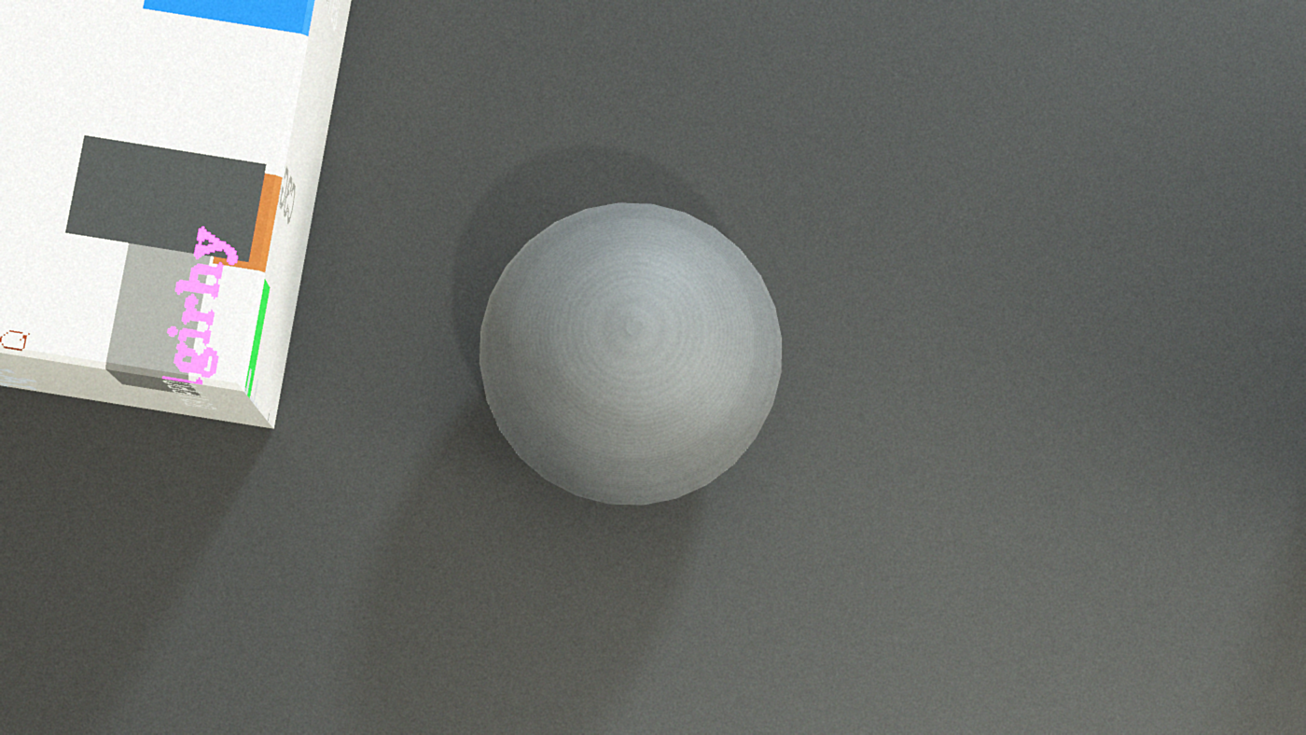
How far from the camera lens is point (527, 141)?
0.371 m

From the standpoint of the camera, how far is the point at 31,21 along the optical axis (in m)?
0.334

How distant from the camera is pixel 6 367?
1.119 feet

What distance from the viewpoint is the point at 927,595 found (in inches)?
14.28

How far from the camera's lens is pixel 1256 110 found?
0.375m

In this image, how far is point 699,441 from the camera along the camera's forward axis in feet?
1.091

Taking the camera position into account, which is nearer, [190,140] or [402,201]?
[190,140]

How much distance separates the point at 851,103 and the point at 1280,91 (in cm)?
6.2

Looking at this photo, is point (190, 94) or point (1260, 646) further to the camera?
point (1260, 646)

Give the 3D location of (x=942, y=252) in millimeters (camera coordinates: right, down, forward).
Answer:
(41, -16, 370)

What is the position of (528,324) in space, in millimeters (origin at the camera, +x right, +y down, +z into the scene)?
(-16, -5, 331)

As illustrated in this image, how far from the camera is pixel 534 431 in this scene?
334 mm

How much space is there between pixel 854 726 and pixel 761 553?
2.7 centimetres

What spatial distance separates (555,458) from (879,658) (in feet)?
0.191

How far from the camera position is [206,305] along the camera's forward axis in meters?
0.329

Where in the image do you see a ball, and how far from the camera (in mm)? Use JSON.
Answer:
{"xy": [630, 353], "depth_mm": 326}
